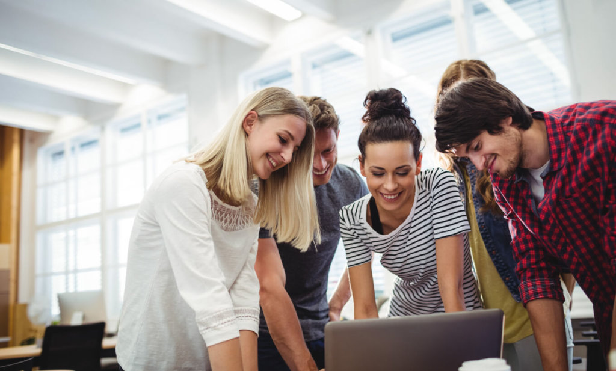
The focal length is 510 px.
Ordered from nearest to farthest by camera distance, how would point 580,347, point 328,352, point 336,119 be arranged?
point 328,352
point 336,119
point 580,347

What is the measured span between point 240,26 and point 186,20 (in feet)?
2.69

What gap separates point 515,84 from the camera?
14.7ft

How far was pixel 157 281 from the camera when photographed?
1.26 meters

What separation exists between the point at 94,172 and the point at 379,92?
7.45 meters

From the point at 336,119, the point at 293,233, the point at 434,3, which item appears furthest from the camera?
the point at 434,3

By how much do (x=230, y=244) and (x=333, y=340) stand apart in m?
0.56

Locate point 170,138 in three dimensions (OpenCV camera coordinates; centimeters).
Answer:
(-197, -67, 727)

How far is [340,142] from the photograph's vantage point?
18.6ft

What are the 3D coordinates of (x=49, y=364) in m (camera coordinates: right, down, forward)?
(-1.92, 1.33, 3.77)

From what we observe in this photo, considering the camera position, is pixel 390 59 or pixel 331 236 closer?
pixel 331 236

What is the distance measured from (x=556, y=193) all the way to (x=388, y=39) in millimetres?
4326

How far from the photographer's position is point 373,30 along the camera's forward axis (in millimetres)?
5316

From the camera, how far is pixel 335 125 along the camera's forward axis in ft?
6.65

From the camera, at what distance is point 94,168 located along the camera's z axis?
8289mm

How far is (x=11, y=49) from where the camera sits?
576cm

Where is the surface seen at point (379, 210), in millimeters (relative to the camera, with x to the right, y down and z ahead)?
(227, 81, 1619)

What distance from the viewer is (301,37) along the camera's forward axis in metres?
5.91

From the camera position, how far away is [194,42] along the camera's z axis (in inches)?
254

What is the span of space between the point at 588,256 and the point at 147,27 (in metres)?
5.47

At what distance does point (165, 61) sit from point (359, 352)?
22.3ft

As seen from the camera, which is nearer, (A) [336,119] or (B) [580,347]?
(A) [336,119]

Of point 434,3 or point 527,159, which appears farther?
point 434,3
